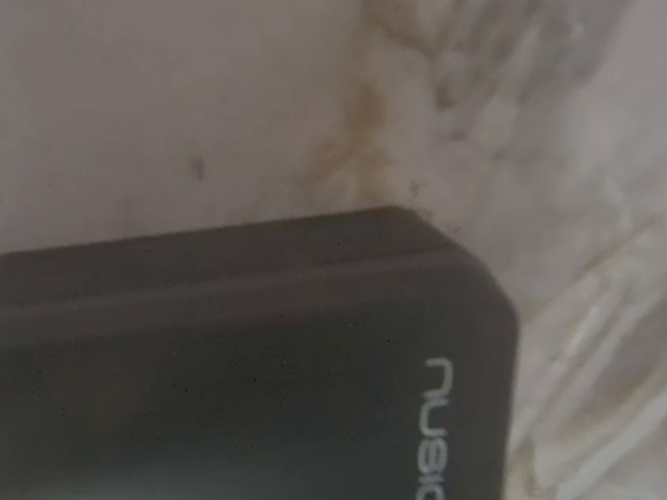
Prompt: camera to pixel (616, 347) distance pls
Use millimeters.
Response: I'd estimate 118 millimeters.

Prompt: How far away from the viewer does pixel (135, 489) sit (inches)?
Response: It's 3.0 inches away.

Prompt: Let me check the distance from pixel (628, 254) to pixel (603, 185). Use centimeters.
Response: ~1.2 centimeters

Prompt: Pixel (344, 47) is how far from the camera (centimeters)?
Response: It's 9.1 centimeters away.

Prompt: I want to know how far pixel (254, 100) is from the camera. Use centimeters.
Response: 9.0 centimeters or so.

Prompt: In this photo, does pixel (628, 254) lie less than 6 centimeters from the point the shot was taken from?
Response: No.

